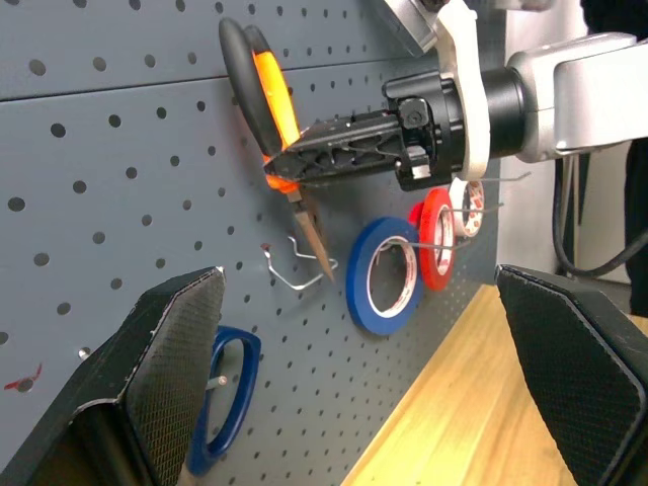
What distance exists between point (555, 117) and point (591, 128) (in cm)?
1.8

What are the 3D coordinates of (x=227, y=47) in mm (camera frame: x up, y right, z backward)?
(96, -47, -191)

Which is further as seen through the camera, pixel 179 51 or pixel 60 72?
pixel 179 51

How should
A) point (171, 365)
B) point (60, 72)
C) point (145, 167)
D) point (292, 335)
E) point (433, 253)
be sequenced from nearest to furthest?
point (171, 365) → point (60, 72) → point (145, 167) → point (292, 335) → point (433, 253)

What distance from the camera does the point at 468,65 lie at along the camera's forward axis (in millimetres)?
198

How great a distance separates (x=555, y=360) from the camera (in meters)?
0.078

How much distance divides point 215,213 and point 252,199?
0.028 metres

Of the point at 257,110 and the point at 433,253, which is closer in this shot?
the point at 257,110

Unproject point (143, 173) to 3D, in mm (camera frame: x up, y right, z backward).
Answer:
(35, -87, -192)

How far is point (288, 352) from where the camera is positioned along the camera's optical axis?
0.974 ft

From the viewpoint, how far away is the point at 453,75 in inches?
8.09

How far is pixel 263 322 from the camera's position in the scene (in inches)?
10.66

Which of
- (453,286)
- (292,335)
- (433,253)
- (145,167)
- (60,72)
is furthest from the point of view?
(453,286)

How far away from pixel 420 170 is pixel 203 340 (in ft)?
0.519

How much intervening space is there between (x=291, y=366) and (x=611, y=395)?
0.849ft

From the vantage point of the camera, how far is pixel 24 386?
0.166 meters

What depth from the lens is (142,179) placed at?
192 millimetres

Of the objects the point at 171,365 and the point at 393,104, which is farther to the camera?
the point at 393,104

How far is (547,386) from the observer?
8.2 cm

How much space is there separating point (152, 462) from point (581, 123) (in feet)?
0.749

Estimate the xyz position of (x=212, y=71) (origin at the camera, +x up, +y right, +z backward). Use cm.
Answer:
(9.4, -6.0, -21.4)

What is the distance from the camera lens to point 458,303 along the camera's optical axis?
0.585 meters

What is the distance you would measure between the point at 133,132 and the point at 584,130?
0.727ft
